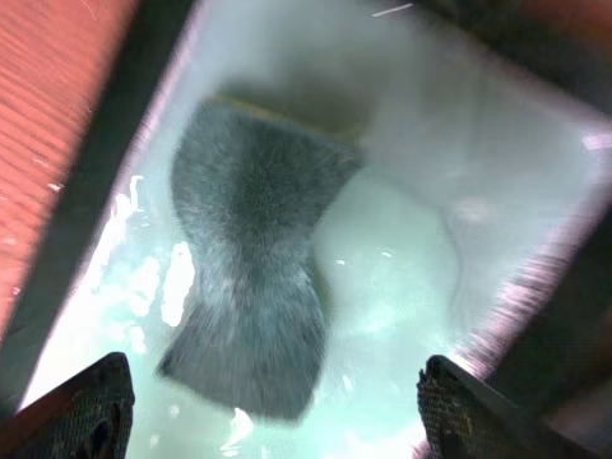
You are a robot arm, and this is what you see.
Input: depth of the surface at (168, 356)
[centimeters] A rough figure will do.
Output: Around 17 cm.
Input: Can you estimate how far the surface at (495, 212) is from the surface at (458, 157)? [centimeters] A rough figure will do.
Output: Around 3 cm.
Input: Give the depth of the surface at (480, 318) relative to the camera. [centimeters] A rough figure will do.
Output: Around 18 cm.
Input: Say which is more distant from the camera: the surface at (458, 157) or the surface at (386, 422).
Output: The surface at (386, 422).
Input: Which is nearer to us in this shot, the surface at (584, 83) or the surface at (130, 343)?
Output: The surface at (584, 83).
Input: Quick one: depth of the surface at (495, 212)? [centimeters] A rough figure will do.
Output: Around 17 cm.
